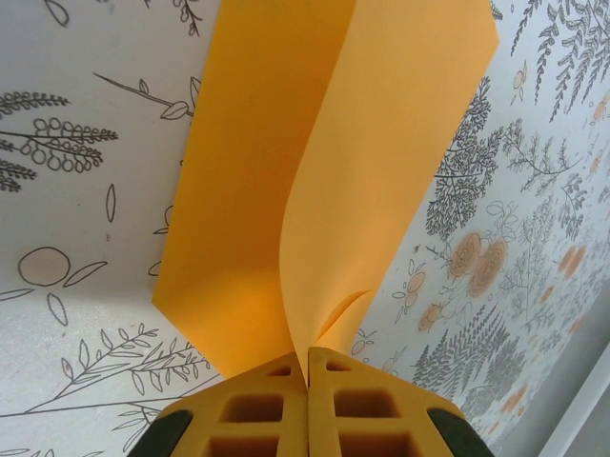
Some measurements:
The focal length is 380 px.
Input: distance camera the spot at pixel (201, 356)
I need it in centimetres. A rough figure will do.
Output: 12 cm
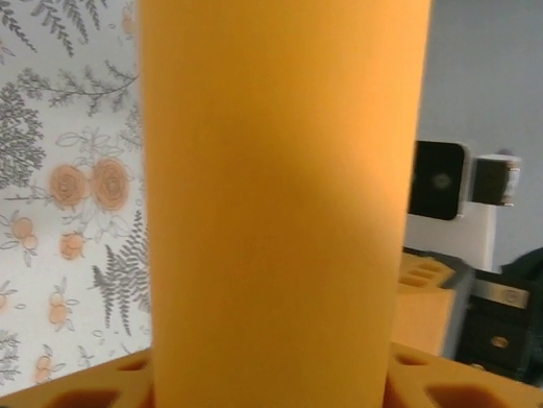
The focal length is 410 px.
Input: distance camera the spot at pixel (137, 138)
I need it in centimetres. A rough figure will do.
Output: 34 cm
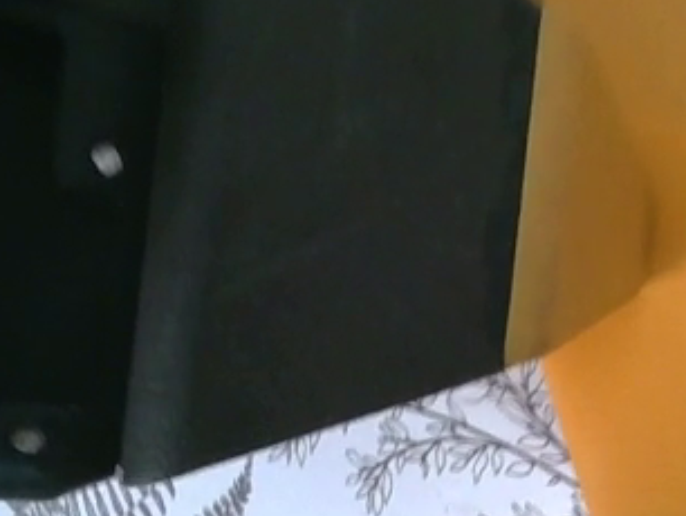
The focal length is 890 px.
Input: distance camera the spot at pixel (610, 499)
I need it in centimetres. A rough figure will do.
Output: 12 cm
